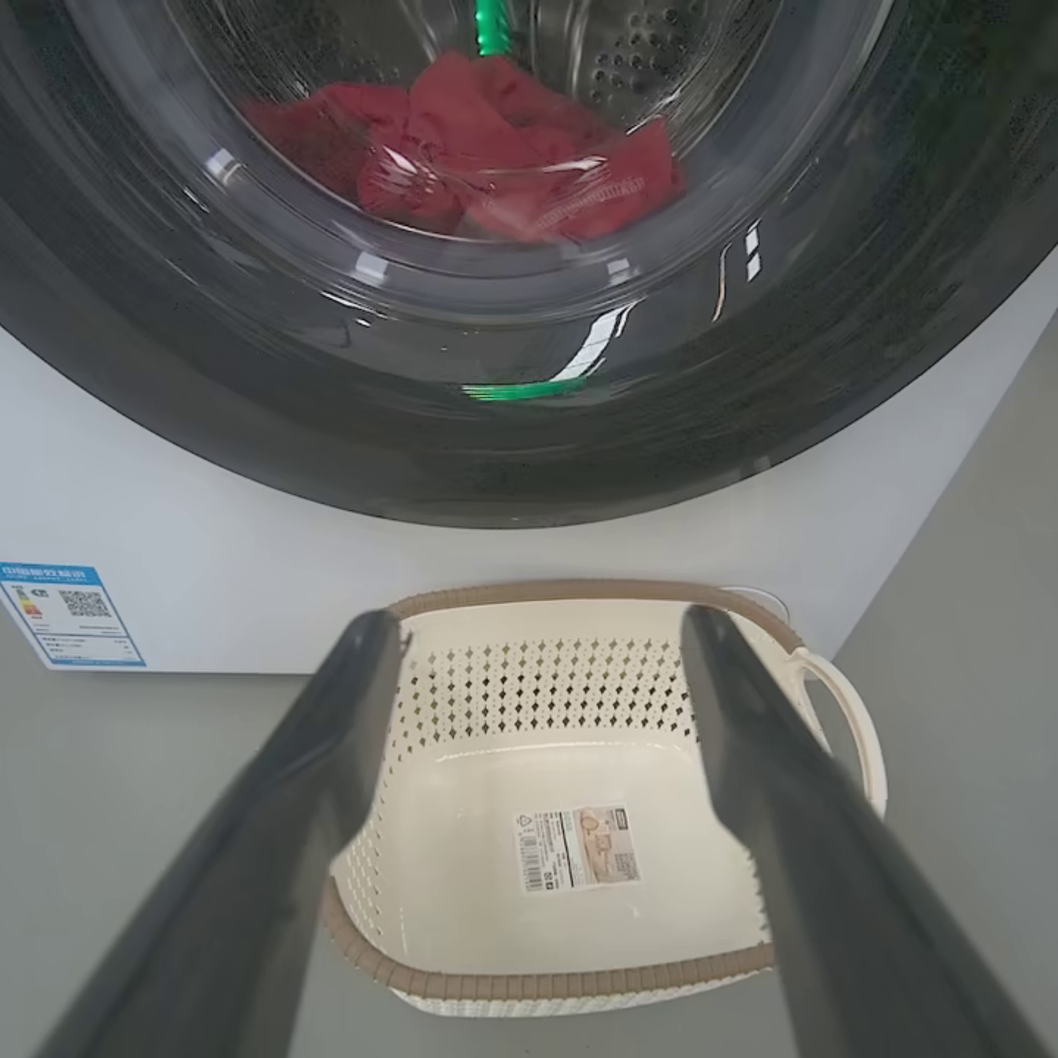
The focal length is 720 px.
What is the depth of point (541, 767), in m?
0.54
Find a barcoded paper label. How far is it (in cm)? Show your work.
Pixel: (575, 847)
Endpoints: (518, 855), (632, 842)
Apparent span = sqrt((632 - 518)^2 + (855 - 842)^2) = 115 px
Physical span ≈ 8.0 cm
Distance = focal length * physical span / apparent span = 720 * 8.0 / 115 = 50.1 cm
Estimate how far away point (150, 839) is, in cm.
47.0
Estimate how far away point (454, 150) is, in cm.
36.0
